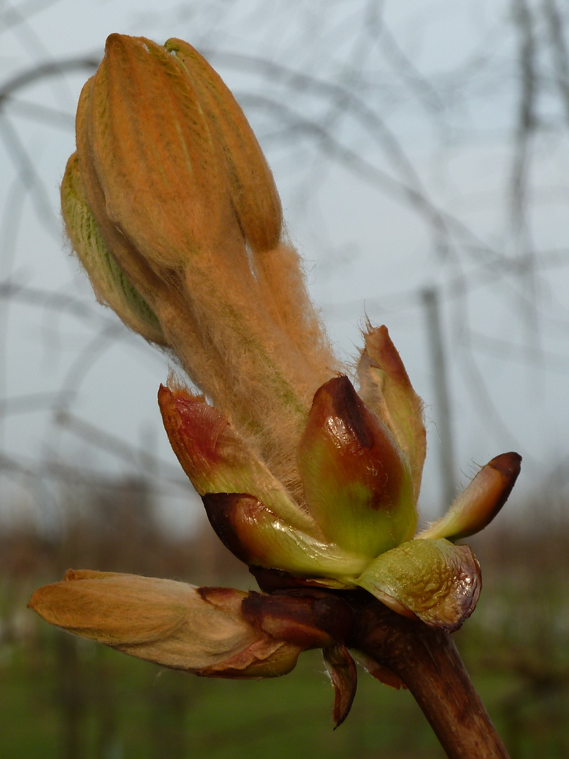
Check: the small pointed side bud at (164, 623) nearer than 6.4 cm to camera? Return a boolean.
False
The small pointed side bud at (164, 623) and the surface at (239, 617): distance?
0.9 cm
Can you tell how far the surface at (239, 617) is from the camera?
15.3 cm
Depth estimate for the surface at (192, 179), please.
16.4 cm
How long would a straight line from the surface at (291, 401) to the surface at (192, 179) be?
3.2 cm
Where along the depth axis is the surface at (291, 401), counting from the camera?
16.5 cm
Estimate depth: the surface at (268, 595).
15.3 cm
